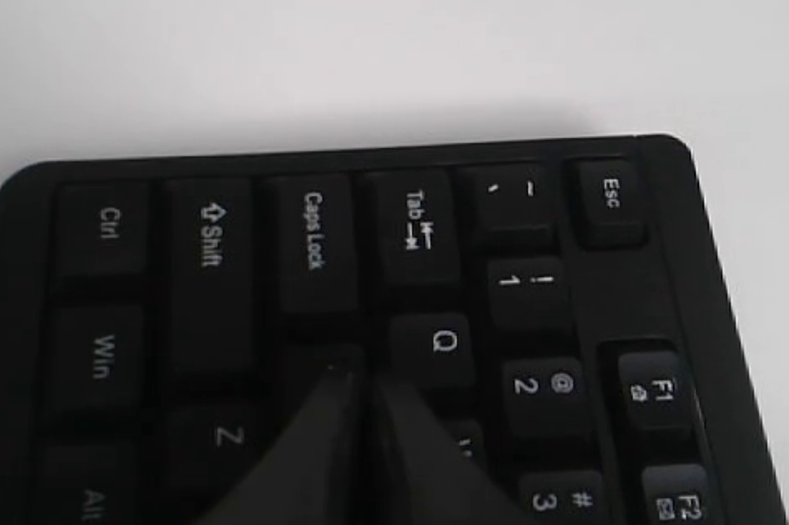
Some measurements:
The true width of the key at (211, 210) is 1.5 cm.
